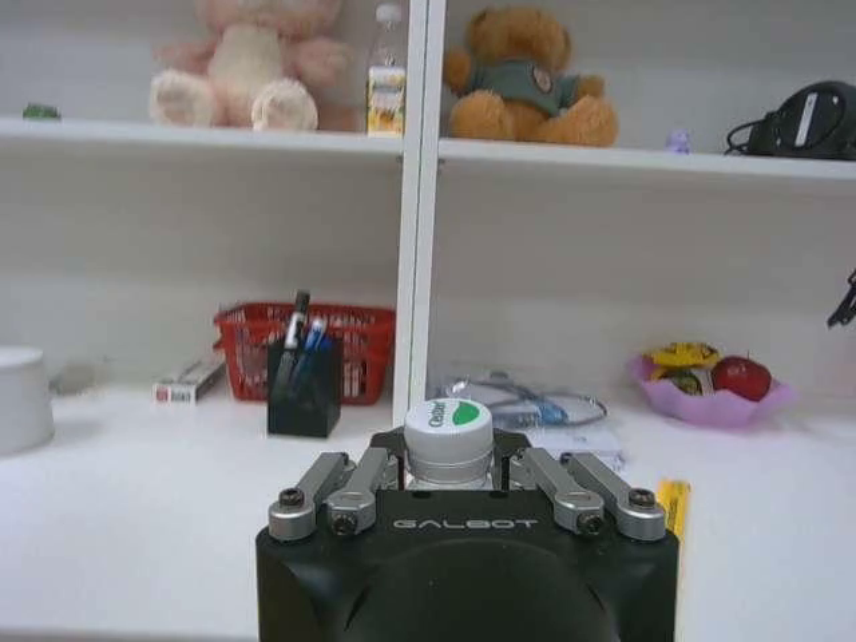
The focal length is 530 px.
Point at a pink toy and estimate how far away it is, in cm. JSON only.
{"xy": [248, 76], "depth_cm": 65.6}
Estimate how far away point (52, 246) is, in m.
0.848
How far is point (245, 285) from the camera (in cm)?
85.6
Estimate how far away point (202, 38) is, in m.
0.780
